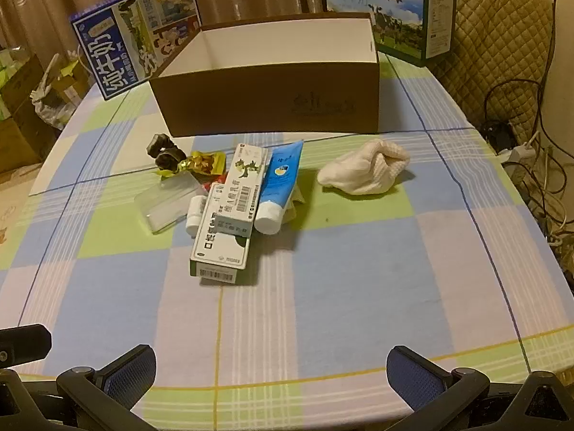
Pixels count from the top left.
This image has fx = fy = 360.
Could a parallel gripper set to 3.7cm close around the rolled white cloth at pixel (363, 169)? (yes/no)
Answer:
no
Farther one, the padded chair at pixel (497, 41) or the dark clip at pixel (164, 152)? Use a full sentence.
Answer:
Of the padded chair at pixel (497, 41) and the dark clip at pixel (164, 152), the one with the larger depth is the padded chair.
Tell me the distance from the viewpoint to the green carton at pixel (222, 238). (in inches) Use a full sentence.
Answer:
The green carton at pixel (222, 238) appears at a camera distance of 14.6in.
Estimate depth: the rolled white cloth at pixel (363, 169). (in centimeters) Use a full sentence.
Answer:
The rolled white cloth at pixel (363, 169) is at a depth of 39.2cm.
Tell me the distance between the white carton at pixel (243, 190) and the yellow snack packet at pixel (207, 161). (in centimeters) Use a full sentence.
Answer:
The vector from the white carton at pixel (243, 190) to the yellow snack packet at pixel (207, 161) has a length of 14.7cm.
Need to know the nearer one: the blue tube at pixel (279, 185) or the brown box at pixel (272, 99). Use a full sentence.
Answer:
Comparing the blue tube at pixel (279, 185) and the brown box at pixel (272, 99), the smaller distance from the camera belongs to the blue tube.
